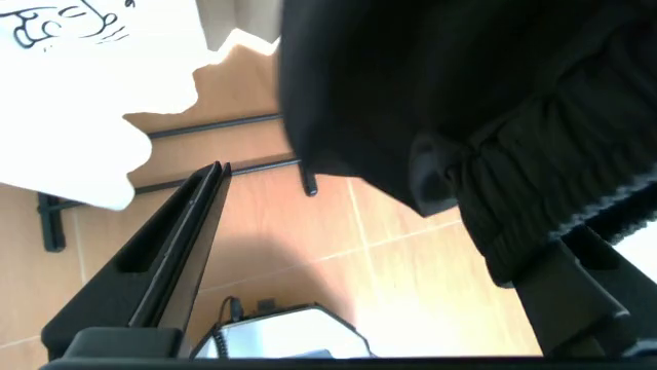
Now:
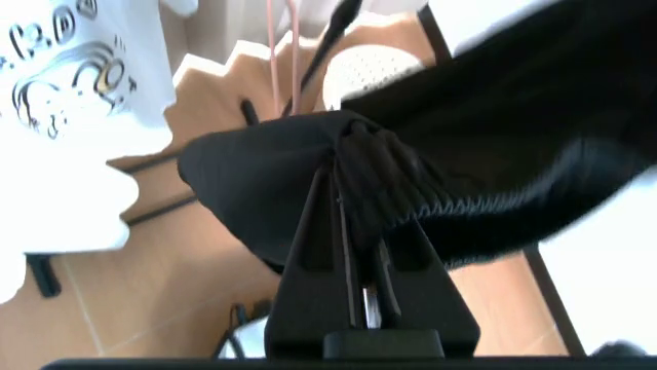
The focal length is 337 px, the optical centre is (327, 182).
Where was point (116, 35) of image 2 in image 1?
out of view
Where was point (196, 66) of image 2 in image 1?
[244, 43]
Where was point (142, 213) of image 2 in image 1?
[158, 182]
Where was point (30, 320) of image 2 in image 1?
[29, 270]
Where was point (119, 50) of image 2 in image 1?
out of view
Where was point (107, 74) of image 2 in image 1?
out of view
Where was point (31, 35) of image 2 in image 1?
out of view
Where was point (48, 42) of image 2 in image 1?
out of view
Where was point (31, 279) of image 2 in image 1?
[37, 226]
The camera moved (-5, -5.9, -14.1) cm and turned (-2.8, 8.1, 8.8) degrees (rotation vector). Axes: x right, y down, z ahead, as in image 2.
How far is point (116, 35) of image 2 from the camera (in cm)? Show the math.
Same point in image 1: out of view, so can't triangulate
Estimated depth ≈ 42.3 cm
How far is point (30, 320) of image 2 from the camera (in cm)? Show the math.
Same point in image 1: (29, 270)
Lens distortion: small
With the camera's turn undone = (29, 270) rotated by (2.8, -8.1, -8.8) degrees = (-43, 318)
Disparity in x = -43 - 30 = -73 px
Pixels from centre = -43 - 327 = -370 px
Depth = (focal length × move right - pixels from centre × move ahead) / disparity = (337 × (-5) - (-370) × (-14.1)) / (-73) = (-1685 - 5217) / (-73) = -6902 / (-73) = 94.5 cm
